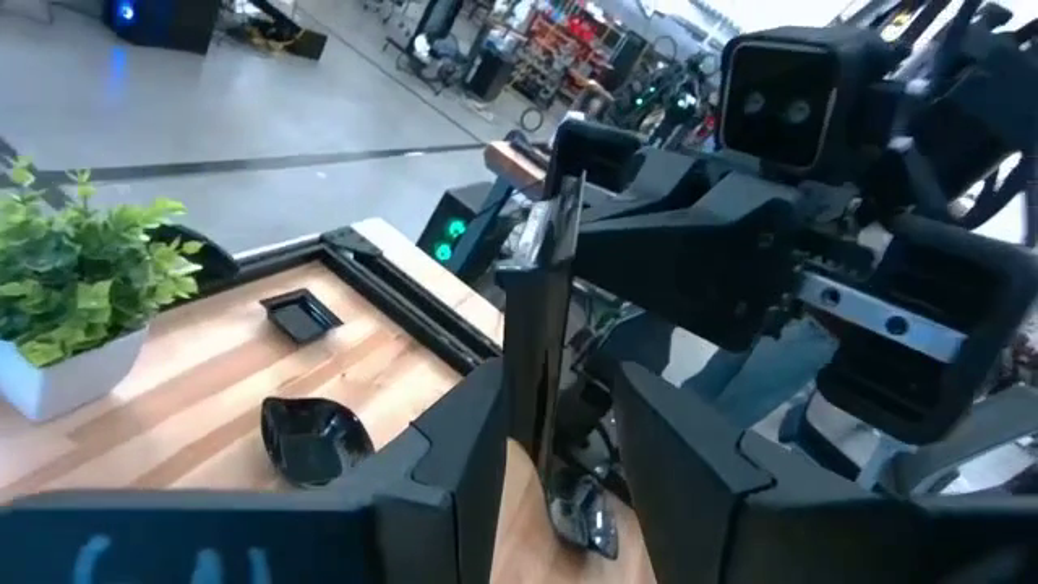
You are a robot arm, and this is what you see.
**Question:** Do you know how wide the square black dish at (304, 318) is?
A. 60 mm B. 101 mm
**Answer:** A

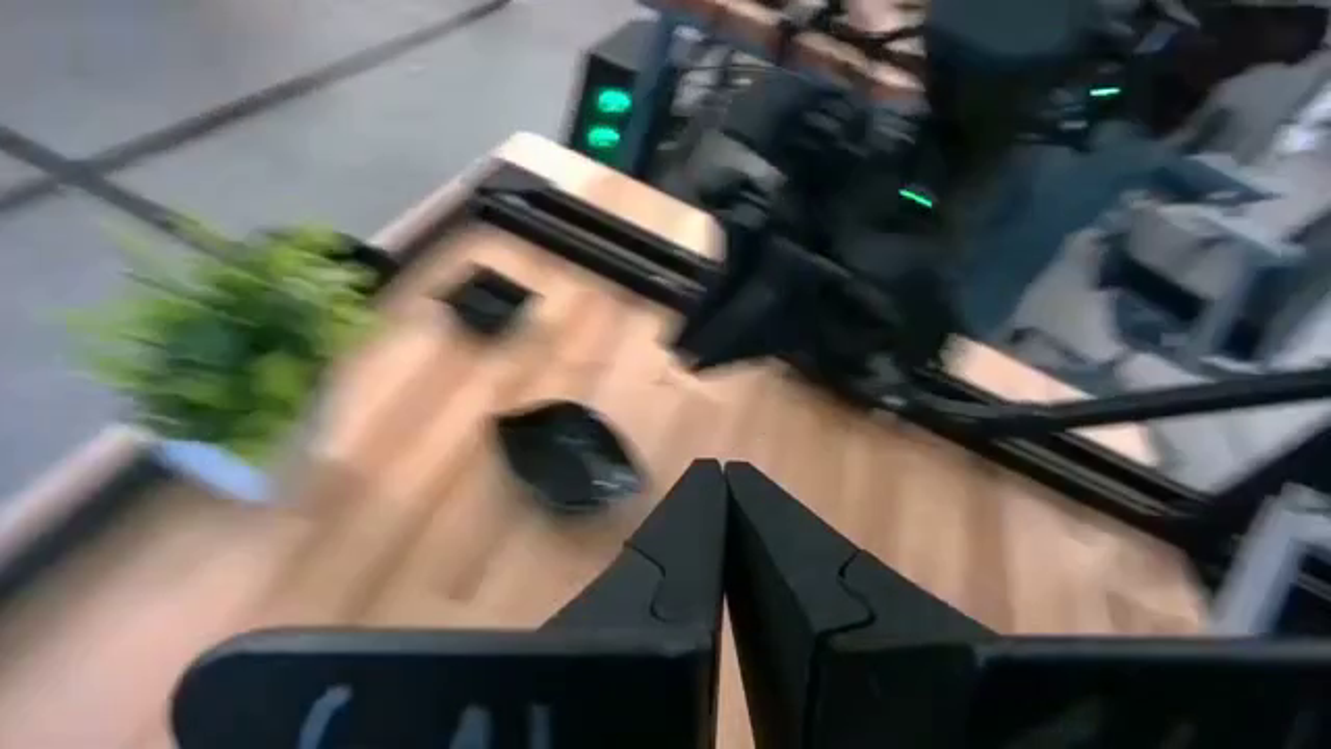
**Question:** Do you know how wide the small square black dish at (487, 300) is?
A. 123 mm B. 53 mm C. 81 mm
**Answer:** B

